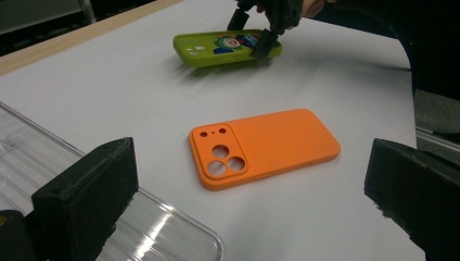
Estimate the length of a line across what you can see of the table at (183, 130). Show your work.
Physical span ~ 43.0 cm
Opposite edges: (50, 130), (414, 130)
Span in the image = 414 - 50 = 364 px
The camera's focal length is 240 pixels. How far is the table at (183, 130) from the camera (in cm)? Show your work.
Distance = focal length * physical span / span in the image = 240 * 43.0 / 364 = 28.4 cm
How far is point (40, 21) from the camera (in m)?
1.411
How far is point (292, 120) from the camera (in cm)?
27.4
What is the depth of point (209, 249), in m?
0.180
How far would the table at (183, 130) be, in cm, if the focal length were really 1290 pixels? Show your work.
Distance = focal length * physical span / span in the image = 1290 * 43.0 / 364 = 152.4 cm
